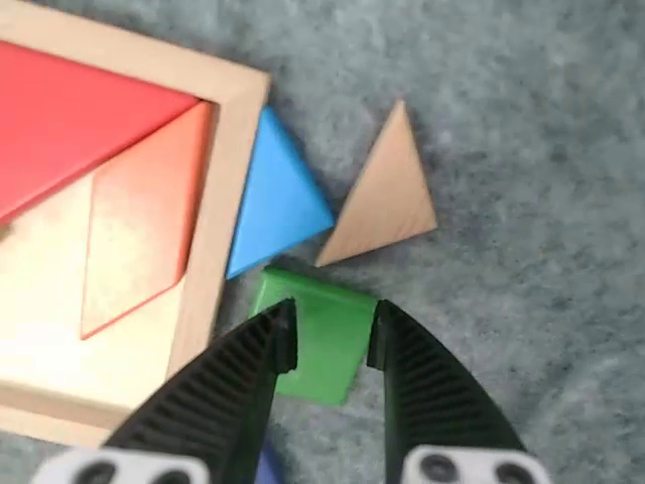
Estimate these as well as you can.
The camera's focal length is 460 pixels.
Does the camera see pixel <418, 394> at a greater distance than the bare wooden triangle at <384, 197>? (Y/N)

N

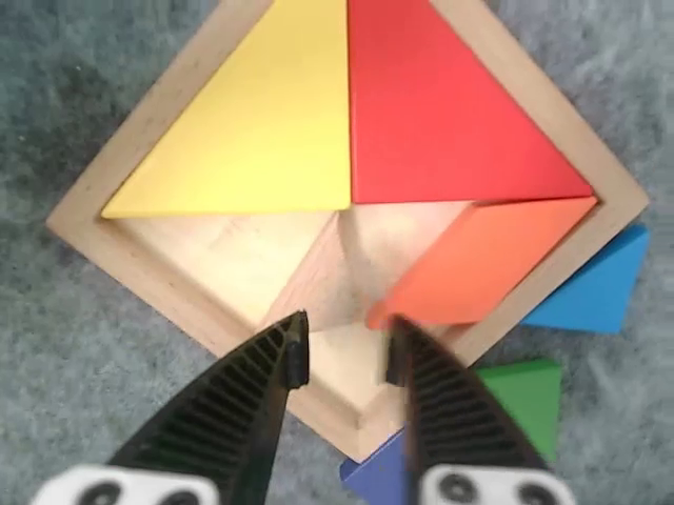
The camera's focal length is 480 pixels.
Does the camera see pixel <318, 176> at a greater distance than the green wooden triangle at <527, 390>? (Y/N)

N

